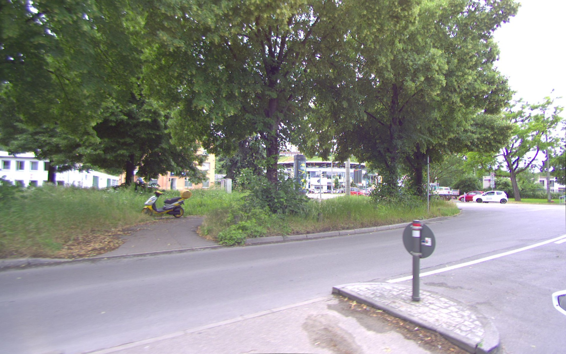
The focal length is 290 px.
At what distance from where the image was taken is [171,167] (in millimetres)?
18561

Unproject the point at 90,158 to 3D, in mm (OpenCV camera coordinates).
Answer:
(-11501, -1173, 17178)

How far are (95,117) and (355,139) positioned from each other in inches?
492

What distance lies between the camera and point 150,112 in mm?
16996

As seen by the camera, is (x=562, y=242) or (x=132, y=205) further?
(x=132, y=205)

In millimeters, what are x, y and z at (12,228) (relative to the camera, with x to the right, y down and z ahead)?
(-5611, 980, 5974)

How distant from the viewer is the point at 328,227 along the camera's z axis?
968cm

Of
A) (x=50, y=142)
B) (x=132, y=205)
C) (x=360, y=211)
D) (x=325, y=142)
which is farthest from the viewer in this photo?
(x=50, y=142)

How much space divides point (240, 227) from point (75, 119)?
26.2 ft

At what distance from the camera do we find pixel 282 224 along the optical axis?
9015 mm

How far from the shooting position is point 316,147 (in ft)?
63.8

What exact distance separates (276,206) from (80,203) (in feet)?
20.0

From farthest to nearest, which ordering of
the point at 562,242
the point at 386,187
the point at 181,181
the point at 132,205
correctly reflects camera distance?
1. the point at 181,181
2. the point at 386,187
3. the point at 132,205
4. the point at 562,242

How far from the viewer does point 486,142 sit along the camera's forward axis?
20.1 m

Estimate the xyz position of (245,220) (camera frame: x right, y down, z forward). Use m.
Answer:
(-1.23, 1.22, 8.90)

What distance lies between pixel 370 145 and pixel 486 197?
2717 cm

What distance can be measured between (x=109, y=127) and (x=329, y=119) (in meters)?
13.2

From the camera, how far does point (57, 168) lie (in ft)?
59.4

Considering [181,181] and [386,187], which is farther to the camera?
[181,181]

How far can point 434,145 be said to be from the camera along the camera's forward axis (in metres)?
20.3

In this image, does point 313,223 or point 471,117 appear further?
point 471,117

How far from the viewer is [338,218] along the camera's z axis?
10081 mm

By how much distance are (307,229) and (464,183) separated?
62826 mm
